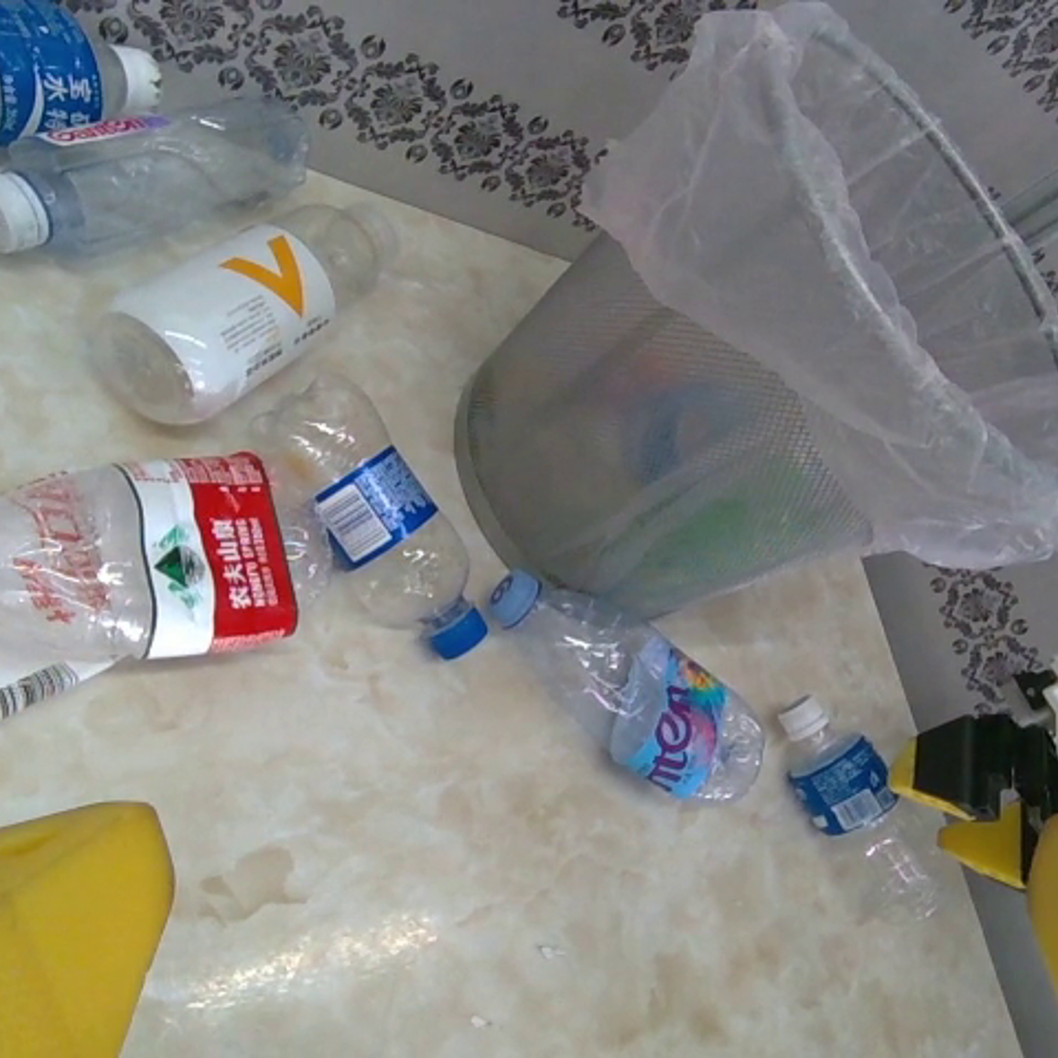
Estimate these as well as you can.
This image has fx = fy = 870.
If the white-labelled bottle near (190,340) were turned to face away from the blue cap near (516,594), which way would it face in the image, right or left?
left
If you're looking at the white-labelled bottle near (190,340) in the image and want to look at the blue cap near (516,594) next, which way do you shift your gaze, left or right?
right
